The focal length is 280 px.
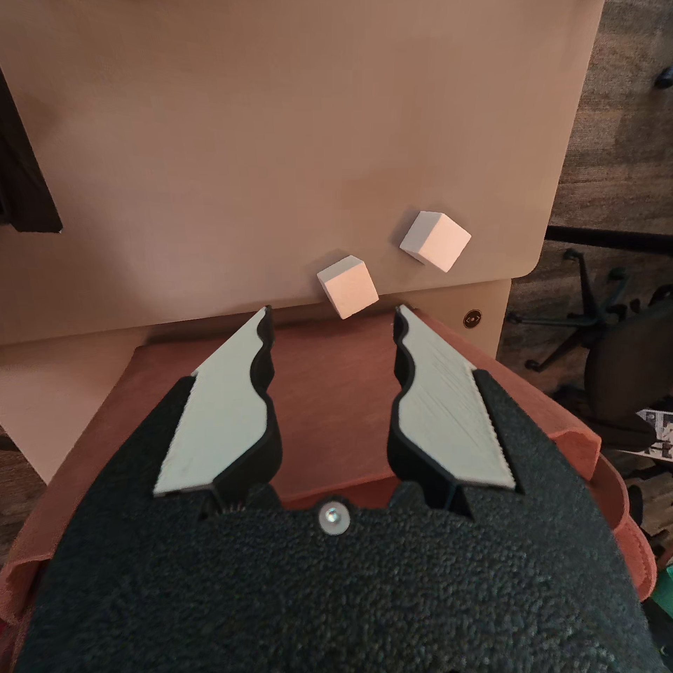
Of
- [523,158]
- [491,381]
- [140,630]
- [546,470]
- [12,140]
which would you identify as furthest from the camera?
[523,158]

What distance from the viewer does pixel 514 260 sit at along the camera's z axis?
405mm

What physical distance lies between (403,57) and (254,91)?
0.492 feet

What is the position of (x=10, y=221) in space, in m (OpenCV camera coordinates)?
(-0.292, -0.104, 0.253)

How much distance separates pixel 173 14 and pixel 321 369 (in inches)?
12.63

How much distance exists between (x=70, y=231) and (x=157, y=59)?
171 millimetres

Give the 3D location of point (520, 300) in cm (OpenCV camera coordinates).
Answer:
(94.9, -18.5, 145.7)

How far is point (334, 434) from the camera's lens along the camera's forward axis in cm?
20.2

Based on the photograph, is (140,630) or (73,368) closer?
(140,630)

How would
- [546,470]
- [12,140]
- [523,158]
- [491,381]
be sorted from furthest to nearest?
1. [523,158]
2. [12,140]
3. [491,381]
4. [546,470]

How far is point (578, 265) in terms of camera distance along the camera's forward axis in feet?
4.781

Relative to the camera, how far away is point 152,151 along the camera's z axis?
26.2 centimetres

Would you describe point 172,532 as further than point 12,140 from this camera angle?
No

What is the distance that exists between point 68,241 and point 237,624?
1.196 ft

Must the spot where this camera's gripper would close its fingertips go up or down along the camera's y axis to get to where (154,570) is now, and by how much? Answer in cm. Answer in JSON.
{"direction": "down", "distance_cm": 5.1}

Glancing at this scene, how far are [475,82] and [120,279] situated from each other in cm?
43.1

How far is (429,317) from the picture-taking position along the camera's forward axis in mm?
388

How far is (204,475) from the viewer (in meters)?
0.062

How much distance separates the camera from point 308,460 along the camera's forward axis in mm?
182

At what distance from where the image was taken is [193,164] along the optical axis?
0.273m

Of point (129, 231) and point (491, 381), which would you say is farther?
point (129, 231)

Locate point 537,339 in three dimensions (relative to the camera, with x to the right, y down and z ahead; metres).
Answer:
(1.147, 0.017, 1.609)

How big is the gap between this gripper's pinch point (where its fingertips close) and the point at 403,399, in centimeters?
8.0

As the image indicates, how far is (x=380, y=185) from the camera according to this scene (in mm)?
321

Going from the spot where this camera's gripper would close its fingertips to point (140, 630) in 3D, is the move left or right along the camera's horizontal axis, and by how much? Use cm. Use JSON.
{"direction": "left", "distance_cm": 2.7}

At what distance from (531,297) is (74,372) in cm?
176.3

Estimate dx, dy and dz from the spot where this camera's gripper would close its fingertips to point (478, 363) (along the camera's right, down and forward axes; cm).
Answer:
(14.1, 4.1, 12.6)
